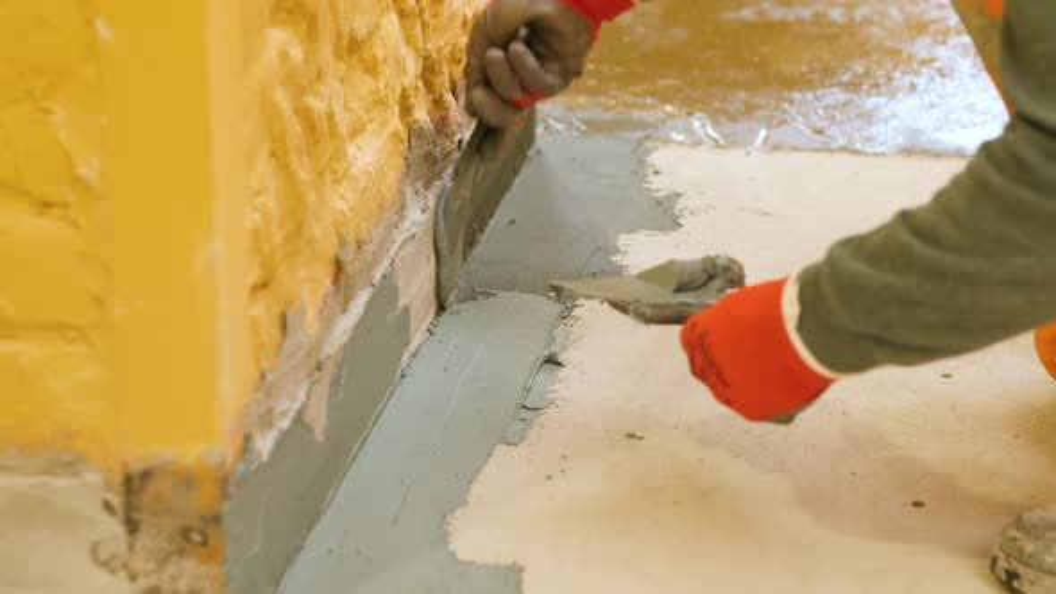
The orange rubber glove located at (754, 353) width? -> Probably around 0.10 m.
